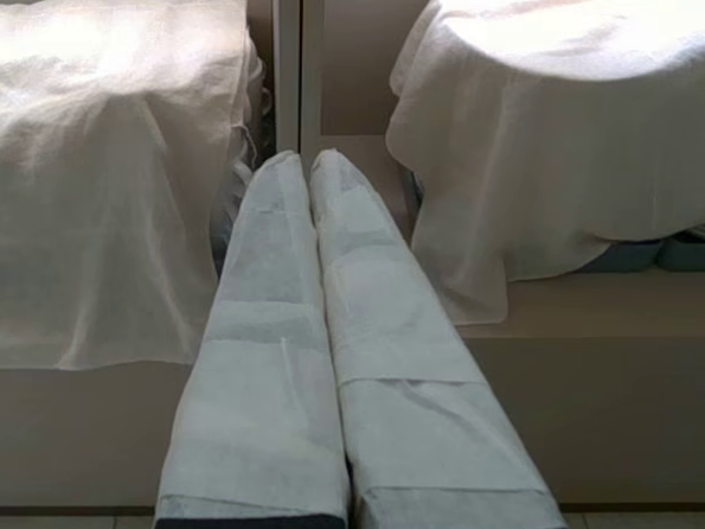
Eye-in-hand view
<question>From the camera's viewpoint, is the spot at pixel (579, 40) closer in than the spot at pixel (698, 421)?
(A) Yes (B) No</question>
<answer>(A)</answer>
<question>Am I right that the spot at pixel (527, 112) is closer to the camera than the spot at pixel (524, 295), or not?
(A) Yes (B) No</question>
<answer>(A)</answer>
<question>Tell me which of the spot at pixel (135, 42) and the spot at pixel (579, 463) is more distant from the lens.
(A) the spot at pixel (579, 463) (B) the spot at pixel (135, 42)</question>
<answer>(A)</answer>
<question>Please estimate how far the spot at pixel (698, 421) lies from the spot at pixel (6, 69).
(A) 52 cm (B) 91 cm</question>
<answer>(B)</answer>
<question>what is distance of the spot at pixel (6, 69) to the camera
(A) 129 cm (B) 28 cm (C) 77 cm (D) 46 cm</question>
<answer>(C)</answer>
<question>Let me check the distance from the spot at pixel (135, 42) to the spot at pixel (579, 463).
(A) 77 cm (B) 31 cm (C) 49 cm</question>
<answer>(A)</answer>
